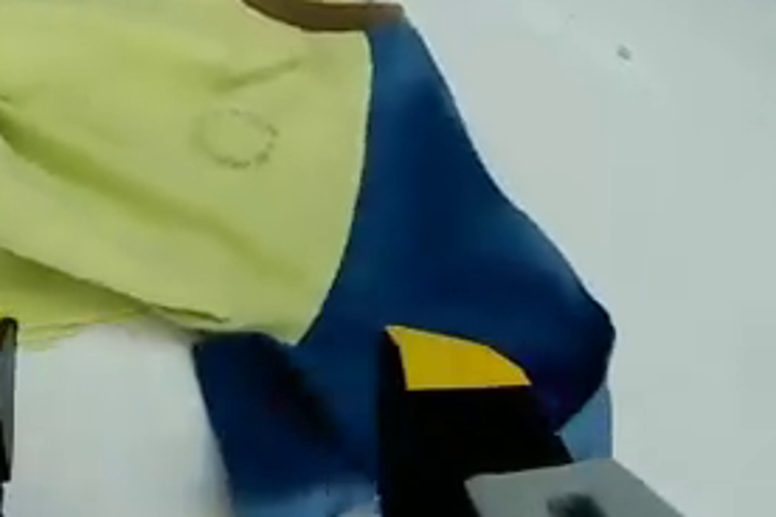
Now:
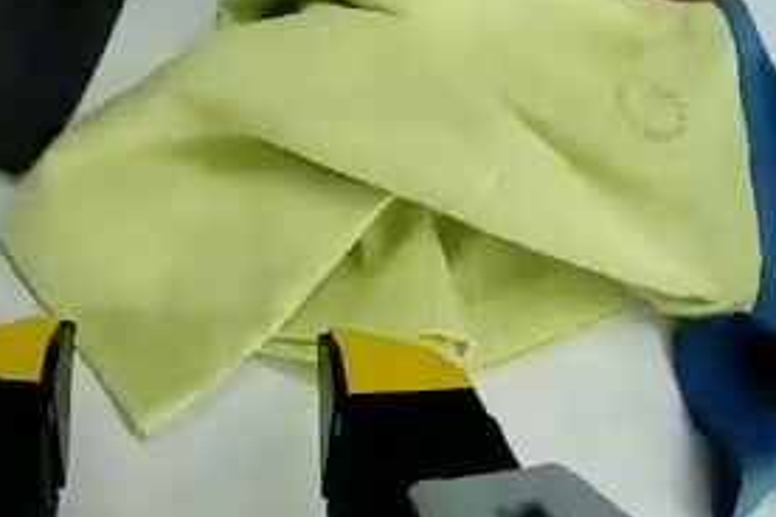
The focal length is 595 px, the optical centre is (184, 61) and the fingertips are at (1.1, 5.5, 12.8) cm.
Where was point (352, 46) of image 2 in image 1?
out of view
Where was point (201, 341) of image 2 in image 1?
out of view
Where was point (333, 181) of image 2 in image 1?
out of view
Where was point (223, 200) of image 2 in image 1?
out of view
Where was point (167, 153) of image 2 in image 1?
out of view
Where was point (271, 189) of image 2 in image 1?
out of view
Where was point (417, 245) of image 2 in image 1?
out of view
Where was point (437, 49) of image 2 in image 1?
out of view
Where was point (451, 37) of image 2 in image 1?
[3, 79]
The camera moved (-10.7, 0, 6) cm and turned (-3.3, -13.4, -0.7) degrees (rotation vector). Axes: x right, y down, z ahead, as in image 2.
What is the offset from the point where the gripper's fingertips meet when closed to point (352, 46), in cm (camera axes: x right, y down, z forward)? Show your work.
Match in image 1: out of view, so can't triangulate
Depth ≈ 15.3 cm
Right of the camera ≈ 4.5 cm
Down from the camera ≈ -0.4 cm
From the fingertips = (right, down, depth) - fingertips = (4.5, -0.4, 15.3) - (1.1, 5.5, 12.8) = (3.4, -5.9, 2.5) cm
Between the fingers? no
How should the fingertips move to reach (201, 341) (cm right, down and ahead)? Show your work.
Match in image 1: out of view, so can't triangulate
Depth ≈ 13.8 cm
Right of the camera ≈ 0.4 cm
Down from the camera ≈ 7.1 cm
From the fingertips = (right, down, depth) - fingertips = (0.4, 7.1, 13.8) - (1.1, 5.5, 12.8) = (-0.7, 1.6, 1.0) cm
Between the fingers? maybe
